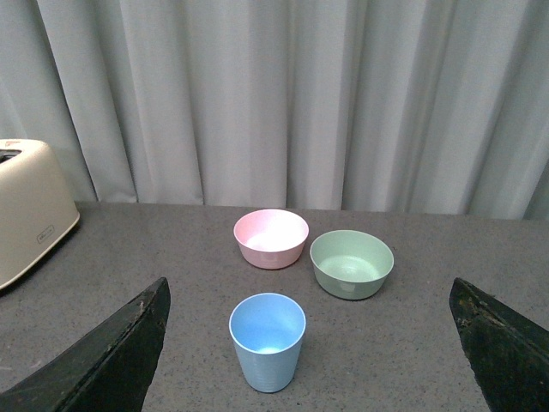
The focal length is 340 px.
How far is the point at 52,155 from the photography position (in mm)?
562

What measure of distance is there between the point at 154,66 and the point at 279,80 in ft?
0.676

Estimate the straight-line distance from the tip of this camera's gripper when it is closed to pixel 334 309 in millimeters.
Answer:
387

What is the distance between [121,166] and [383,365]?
22.80 inches

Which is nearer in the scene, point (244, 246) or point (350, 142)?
point (244, 246)

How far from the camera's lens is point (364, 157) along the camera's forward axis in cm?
67.1

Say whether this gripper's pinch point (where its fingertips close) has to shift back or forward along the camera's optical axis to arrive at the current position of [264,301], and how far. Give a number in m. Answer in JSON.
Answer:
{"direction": "forward", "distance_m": 0.278}

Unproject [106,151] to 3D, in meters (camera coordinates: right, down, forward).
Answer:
(-0.319, -0.111, 0.644)

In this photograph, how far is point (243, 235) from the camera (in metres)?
0.574

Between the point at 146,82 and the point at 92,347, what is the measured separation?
584 millimetres

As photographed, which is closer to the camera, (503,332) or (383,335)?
(503,332)

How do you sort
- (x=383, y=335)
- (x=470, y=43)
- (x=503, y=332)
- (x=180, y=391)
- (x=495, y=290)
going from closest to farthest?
(x=503, y=332) < (x=180, y=391) < (x=383, y=335) < (x=495, y=290) < (x=470, y=43)

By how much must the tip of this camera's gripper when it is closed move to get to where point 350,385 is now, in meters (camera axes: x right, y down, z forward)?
(0.074, 0.169, 0.269)

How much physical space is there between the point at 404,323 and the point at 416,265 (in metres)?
0.128

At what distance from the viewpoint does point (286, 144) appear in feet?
2.153

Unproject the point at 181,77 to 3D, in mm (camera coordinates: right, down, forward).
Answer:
(-160, -227, 582)

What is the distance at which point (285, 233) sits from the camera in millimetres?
600

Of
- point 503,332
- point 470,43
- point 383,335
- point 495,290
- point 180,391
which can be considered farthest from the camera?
point 470,43

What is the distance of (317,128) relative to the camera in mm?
618

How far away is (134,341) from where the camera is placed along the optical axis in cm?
7.8

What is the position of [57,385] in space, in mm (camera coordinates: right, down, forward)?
(-39, 32, 61)

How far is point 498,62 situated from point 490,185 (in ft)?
0.822

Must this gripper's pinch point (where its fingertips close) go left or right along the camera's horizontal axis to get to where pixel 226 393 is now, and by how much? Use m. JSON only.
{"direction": "left", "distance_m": 0.059}

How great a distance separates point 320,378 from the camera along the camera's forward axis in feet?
1.238

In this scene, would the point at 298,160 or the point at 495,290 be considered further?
the point at 298,160

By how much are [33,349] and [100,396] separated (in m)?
0.449

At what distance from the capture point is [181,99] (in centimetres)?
59.8
